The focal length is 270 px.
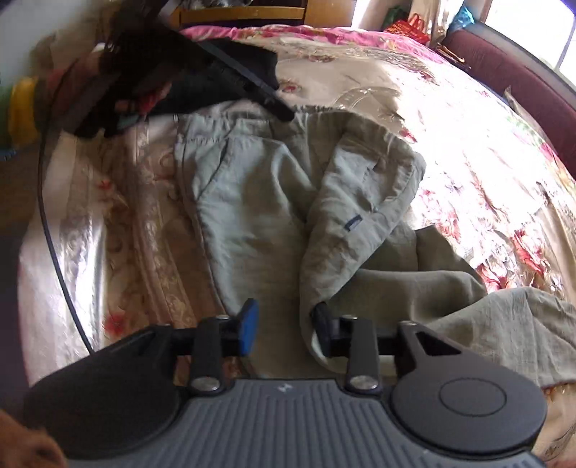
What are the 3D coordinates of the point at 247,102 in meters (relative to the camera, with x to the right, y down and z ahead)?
(-0.057, -0.215, 0.369)

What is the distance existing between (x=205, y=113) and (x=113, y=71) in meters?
0.196

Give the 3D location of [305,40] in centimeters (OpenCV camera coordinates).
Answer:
(6.3, -59.4, 62.2)

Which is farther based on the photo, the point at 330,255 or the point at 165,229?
the point at 165,229

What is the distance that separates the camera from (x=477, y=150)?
0.412m

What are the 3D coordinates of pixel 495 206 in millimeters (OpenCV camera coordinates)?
(337, -57, 327)

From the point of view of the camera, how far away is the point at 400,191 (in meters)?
0.218

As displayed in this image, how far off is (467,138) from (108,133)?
1.969 feet

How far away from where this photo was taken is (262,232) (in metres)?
0.206

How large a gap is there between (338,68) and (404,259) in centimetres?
45.5

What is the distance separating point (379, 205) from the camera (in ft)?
0.692

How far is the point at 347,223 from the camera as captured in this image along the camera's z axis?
19.4cm

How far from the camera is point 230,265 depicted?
184 mm

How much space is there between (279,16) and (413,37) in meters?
1.307

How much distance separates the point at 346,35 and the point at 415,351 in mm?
1041

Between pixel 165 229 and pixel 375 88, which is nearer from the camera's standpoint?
pixel 165 229

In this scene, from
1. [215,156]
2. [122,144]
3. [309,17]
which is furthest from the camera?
[309,17]

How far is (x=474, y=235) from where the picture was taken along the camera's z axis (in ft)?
0.914

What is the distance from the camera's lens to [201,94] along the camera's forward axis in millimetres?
335

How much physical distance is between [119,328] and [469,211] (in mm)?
424

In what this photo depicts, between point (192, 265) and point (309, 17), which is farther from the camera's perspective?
point (309, 17)

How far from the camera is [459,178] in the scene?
13.48 inches

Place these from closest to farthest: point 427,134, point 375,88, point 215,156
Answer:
point 215,156, point 427,134, point 375,88
